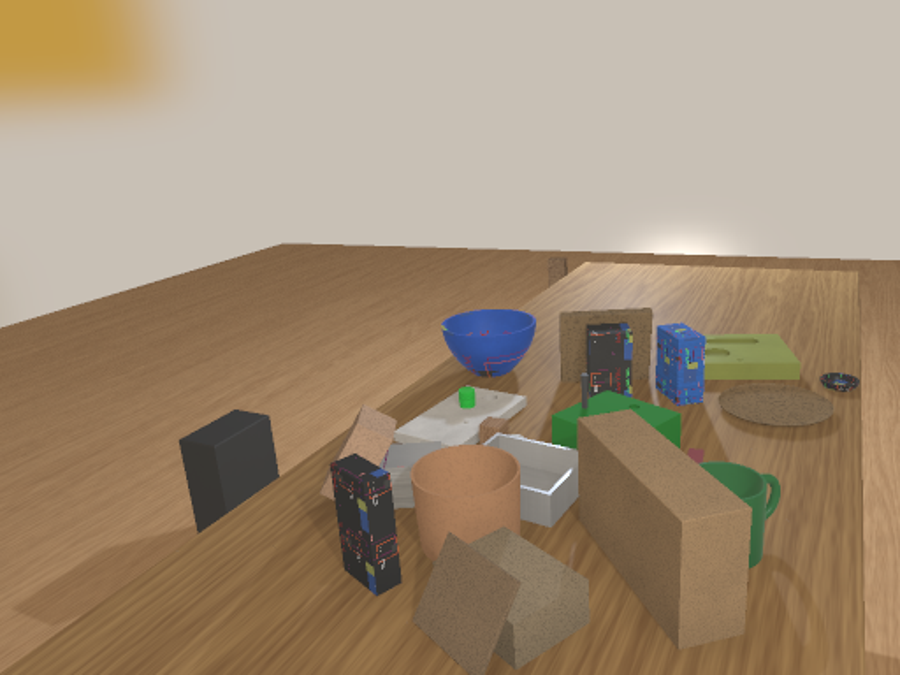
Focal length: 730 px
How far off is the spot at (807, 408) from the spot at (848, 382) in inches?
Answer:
5
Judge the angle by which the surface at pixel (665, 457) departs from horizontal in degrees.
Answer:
0
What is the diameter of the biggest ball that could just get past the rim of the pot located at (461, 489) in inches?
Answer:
4
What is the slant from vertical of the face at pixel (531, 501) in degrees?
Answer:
0
